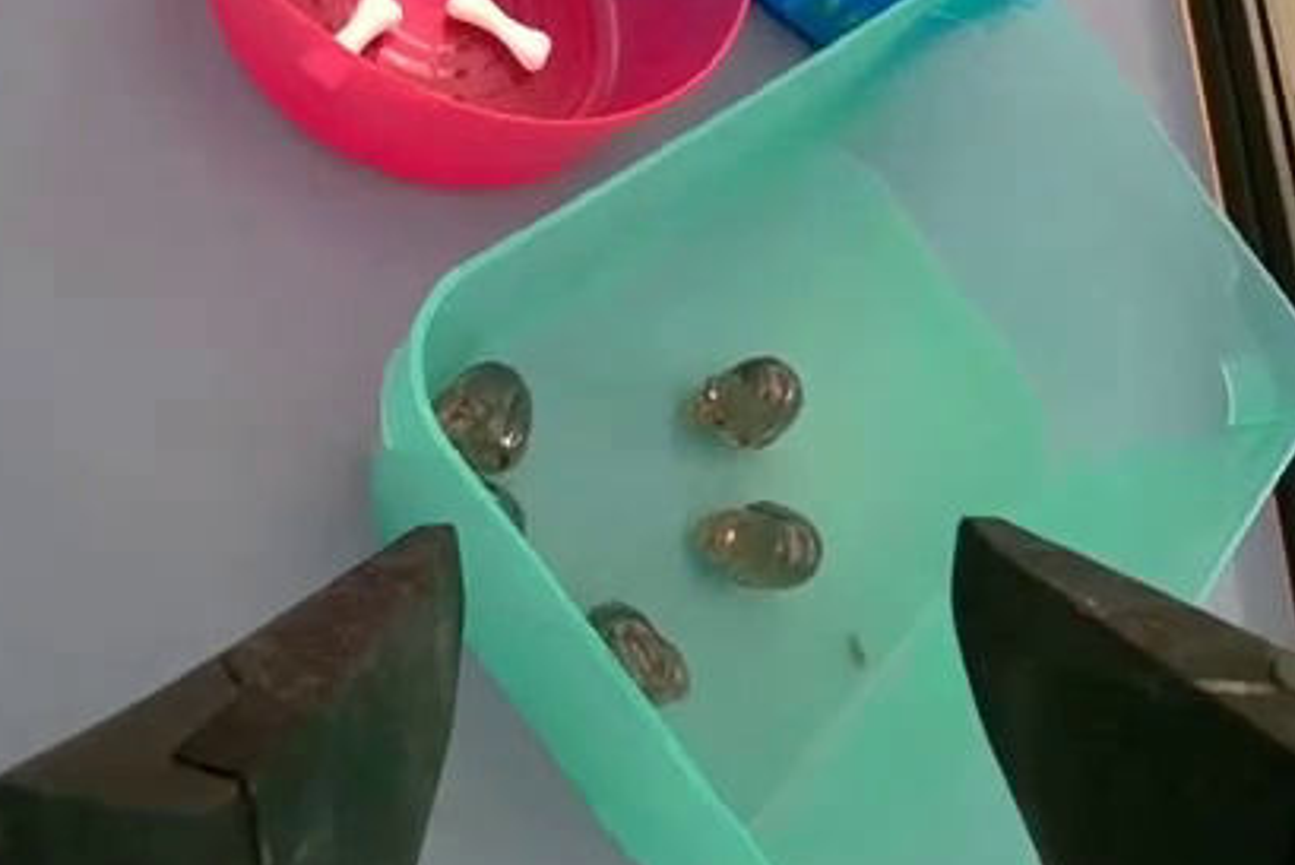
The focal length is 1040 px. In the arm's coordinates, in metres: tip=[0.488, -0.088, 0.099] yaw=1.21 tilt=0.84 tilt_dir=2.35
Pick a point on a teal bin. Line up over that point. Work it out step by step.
Teal bin: pixel (869, 476)
Spot straight below the gripper: (580, 639)
Offset right in the image: about 0.103 m
Offset up in the image: about 0.057 m
Image right, in the arm's axes = (cos(yaw), sin(yaw)) = (cos(1.21), sin(1.21)) = (0.353, 0.936)
Image up, in the arm's axes = (-sin(yaw), cos(yaw)) = (-0.936, 0.353)
Move = offset right * image right + offset up * image up = 0.103 * (0.353, 0.936) + 0.057 * (-0.936, 0.353) = (-0.017, 0.117) m
New position = tip + move = (0.488, -0.088) + (-0.017, 0.117) = (0.471, 0.029) m
Distance to move = sqrt((-0.017)^2 + 0.117^2) = 0.118 m
Lined up to begin with (within 0.02 m)? 0.118 >= 0.02, so no
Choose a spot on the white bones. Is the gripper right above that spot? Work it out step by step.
White bones: pixel (505, 33)
Spot straight below the gripper: (580, 639)
Offset right in the image: about 0.001 m
Offset up in the image: about 0.142 m
Image right, in the arm's axes = (cos(yaw), sin(yaw)) = (cos(1.21), sin(1.21)) = (0.353, 0.936)
Image up, in the arm's axes = (-sin(yaw), cos(yaw)) = (-0.936, 0.353)
Move = offset right * image right + offset up * image up = 0.001 * (0.353, 0.936) + 0.142 * (-0.936, 0.353) = (-0.133, 0.051) m
New position = tip + move = (0.488, -0.088) + (-0.133, 0.051) = (0.355, -0.037) m
Distance to move = sqrt((-0.133)^2 + 0.051^2) = 0.142 m
Lined up (within 0.02 m)? 0.142 >= 0.02, so no
